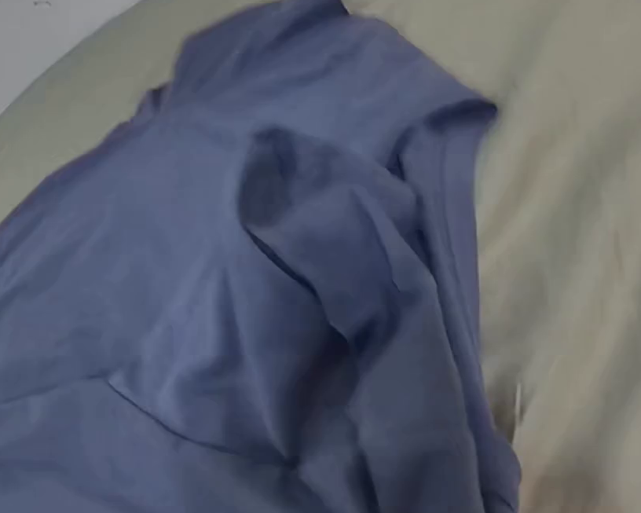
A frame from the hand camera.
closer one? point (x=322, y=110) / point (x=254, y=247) Point (x=254, y=247)
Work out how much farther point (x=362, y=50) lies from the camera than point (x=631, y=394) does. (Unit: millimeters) 243mm
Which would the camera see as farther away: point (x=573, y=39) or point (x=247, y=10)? Point (x=247, y=10)
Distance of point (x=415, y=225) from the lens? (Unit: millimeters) 229mm
